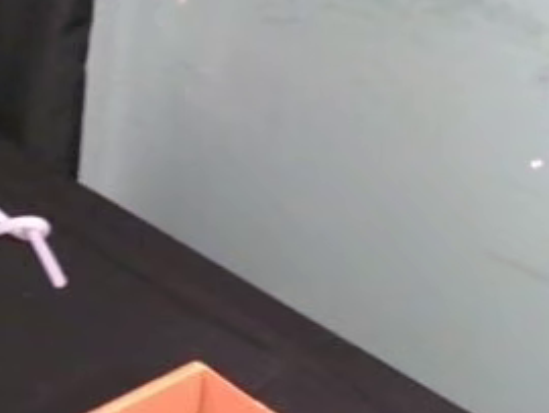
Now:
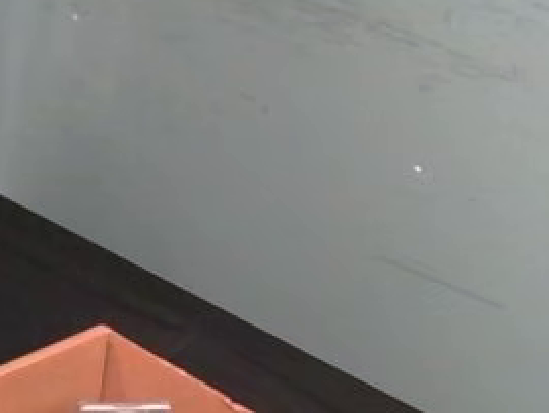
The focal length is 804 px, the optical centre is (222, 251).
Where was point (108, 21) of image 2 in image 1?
[216, 4]
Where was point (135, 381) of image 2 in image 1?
out of view
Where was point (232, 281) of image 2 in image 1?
[338, 271]
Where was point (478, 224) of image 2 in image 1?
out of view
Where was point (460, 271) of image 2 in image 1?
out of view
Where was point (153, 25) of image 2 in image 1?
[261, 8]
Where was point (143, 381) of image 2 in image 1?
out of view
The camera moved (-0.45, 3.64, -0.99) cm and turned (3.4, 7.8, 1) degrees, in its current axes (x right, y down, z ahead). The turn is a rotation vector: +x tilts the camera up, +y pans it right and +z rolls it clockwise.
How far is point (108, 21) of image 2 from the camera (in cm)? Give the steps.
Match in image 1: (216, 4)
Lens distortion: small
With the camera's turn undone = (216, 4) rotated by (-3.4, -7.8, -1) degrees = (103, 54)
Parallax in y = 54 - 21 = 33 px
Pixels from centre = 54 - 251 = -197 px
Depth = (focal length · move down - pixels from centre · move ahead) / parallax = (804 · 3.64 - (-197) · (-0.99)) / 33 = (2926.56 - 195.03) / 33 = 2731.53 / 33 = 82.8 cm
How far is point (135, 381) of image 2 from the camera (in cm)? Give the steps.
Match in image 1: out of view, so can't triangulate
Depth by eye ≈ 34.5 cm
